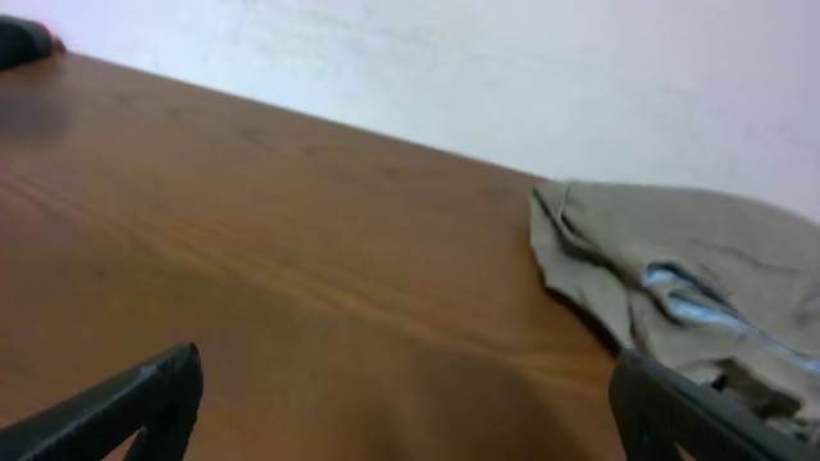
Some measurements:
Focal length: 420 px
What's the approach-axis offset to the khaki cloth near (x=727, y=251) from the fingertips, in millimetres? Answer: approximately 286 mm
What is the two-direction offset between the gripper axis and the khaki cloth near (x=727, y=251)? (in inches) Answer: right 12.2 in, then down 4.5 in
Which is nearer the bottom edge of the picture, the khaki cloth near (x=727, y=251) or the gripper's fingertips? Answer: the gripper's fingertips
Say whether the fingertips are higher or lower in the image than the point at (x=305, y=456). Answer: higher
